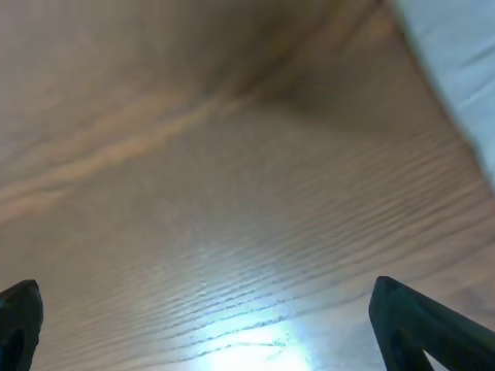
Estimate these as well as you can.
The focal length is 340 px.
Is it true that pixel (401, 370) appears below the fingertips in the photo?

Yes.

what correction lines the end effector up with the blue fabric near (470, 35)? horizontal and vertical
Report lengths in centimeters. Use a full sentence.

Aiming the tool tip at the blue fabric near (470, 35) without moving forward requires 17.3cm to the right and 7.0cm up.

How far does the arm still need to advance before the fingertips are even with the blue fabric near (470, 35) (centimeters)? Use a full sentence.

Counting only the direction the gripper points, the blue fabric near (470, 35) is ahead of the jaw tips by 16.6cm.

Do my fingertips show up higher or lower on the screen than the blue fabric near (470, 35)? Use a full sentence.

In the picture, the fingertips appear lower than the blue fabric near (470, 35).

